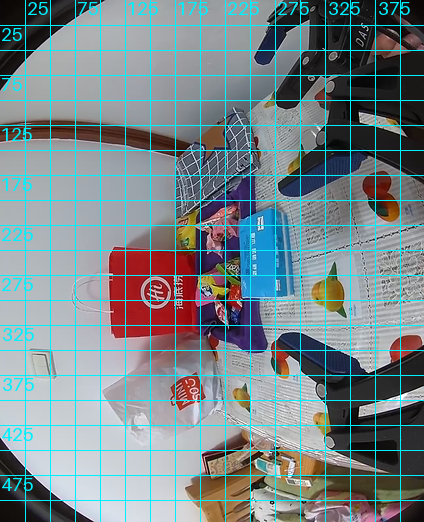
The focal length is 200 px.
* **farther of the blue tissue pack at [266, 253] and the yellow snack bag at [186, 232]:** the yellow snack bag
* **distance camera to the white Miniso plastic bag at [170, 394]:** 40.0 cm
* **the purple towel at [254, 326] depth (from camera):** 39.3 cm
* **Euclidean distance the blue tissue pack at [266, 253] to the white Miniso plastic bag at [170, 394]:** 39.6 cm
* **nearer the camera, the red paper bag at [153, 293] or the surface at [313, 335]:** the surface at [313, 335]
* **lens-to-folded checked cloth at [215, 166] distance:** 54.5 cm
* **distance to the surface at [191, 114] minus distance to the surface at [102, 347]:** 10.4 cm
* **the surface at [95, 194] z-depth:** 54.0 cm
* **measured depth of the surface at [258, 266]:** 34.3 cm
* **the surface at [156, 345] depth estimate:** 57.2 cm
